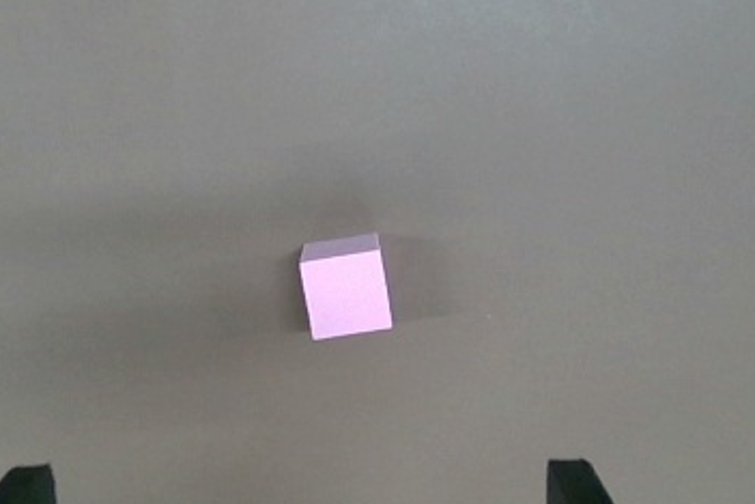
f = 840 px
After going 200 millimetres forward, am I still short of the pink block @ x=340, y=268?
yes

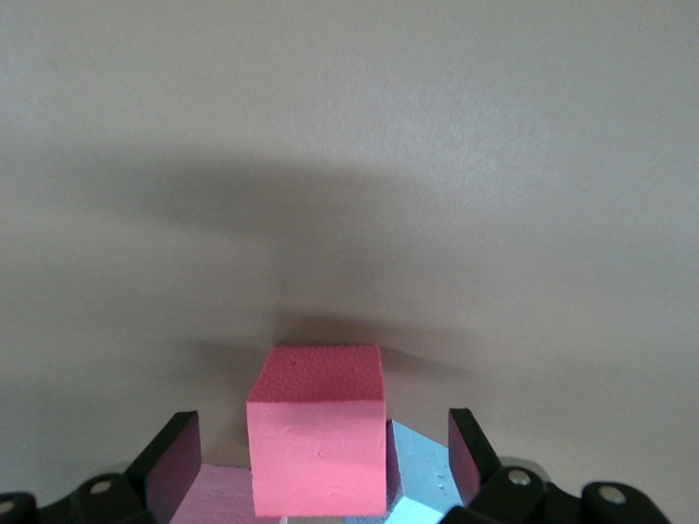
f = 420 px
After going 20 millimetres forward, am I still short of the light blue block?
yes

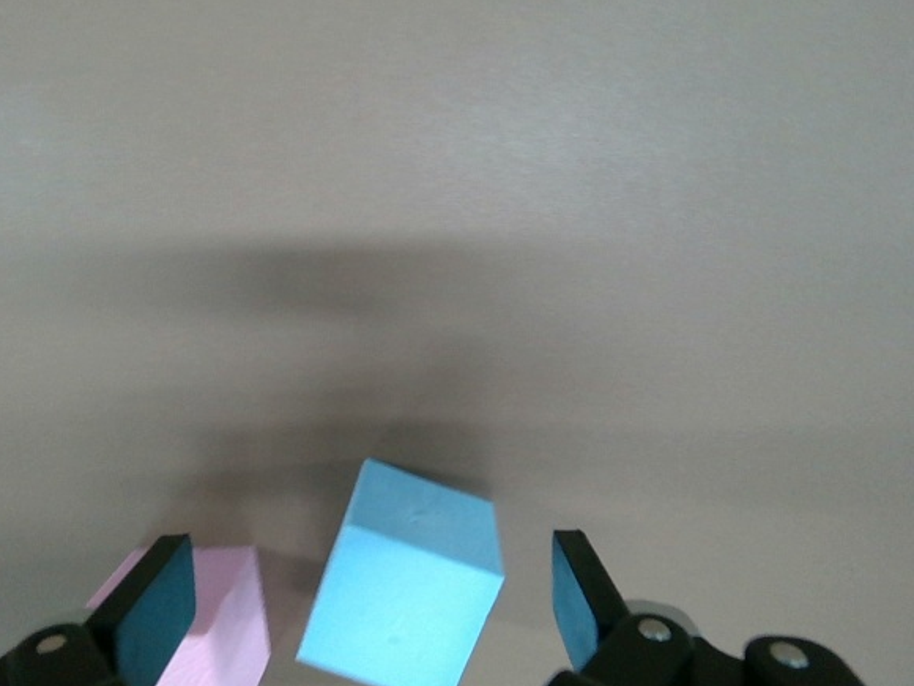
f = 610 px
After going 40 millimetres forward, am I still short of the pink block @ x=222, y=656?
yes

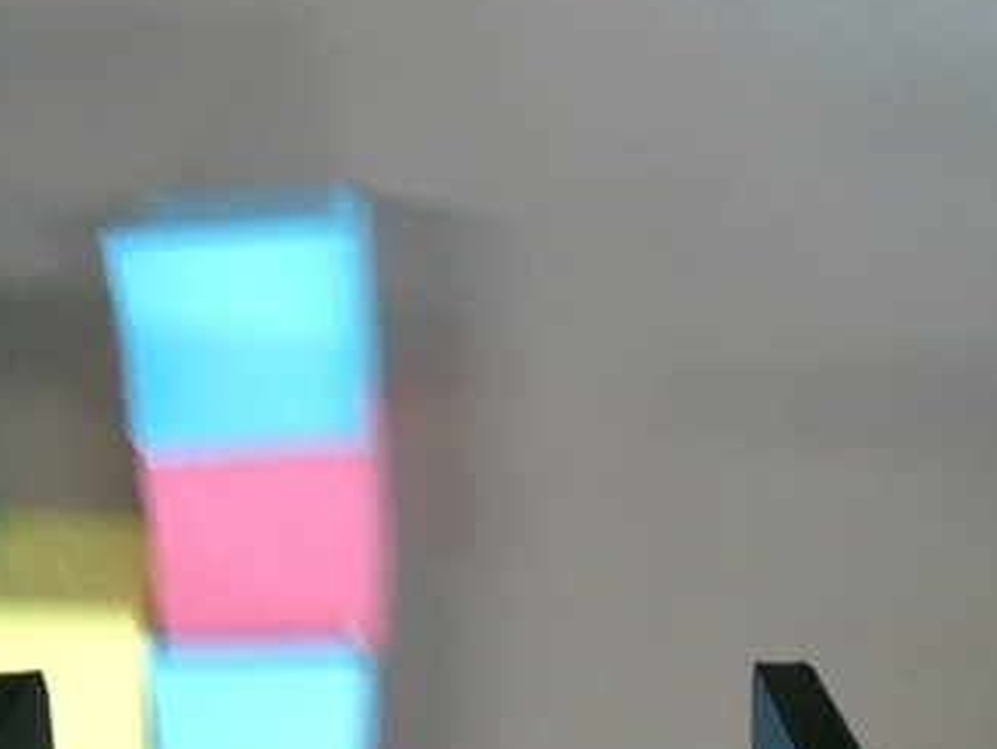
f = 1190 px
After going 300 millimetres forward, am I still short of the pink block @ x=268, y=544?
no

